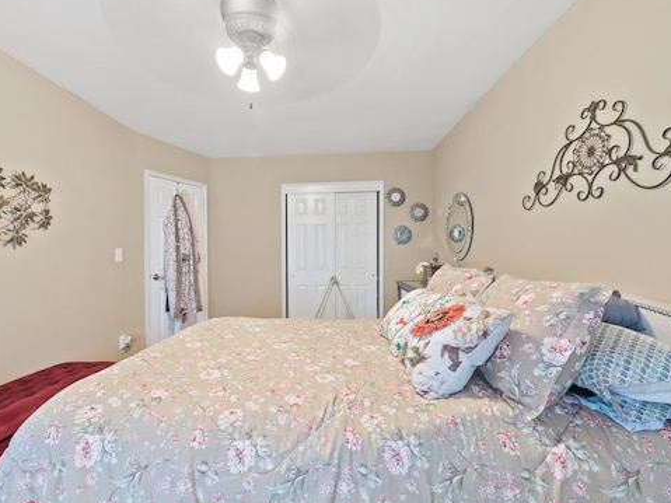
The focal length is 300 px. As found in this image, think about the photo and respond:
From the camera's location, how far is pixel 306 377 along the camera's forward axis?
1161 mm

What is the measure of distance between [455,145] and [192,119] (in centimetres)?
242

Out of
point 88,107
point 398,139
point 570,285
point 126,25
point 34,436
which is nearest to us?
point 34,436

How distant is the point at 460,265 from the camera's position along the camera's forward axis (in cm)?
284

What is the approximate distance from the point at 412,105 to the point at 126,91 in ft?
7.10

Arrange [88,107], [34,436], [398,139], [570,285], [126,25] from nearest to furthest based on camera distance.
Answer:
[34,436] → [570,285] → [126,25] → [88,107] → [398,139]

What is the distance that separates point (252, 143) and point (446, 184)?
2.10 metres

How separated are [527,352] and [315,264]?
2861mm

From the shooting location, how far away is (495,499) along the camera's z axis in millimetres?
837

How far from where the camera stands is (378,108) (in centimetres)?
251

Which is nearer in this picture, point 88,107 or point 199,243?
point 88,107

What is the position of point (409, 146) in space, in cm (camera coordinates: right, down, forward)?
(80, -119, 353)

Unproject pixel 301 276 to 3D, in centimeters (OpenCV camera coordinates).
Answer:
(-46, 32, 372)

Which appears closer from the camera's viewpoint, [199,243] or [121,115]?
[121,115]

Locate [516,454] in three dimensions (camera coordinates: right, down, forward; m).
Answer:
(0.49, 0.56, 0.87)

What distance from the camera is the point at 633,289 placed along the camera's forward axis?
1.27 m

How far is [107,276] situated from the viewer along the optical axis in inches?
93.8

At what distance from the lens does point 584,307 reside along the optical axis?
1013mm

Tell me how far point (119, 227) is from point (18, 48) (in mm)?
1352

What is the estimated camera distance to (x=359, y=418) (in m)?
0.93

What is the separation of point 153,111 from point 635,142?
2.96 meters

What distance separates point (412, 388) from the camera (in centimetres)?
109

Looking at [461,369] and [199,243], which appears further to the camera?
[199,243]
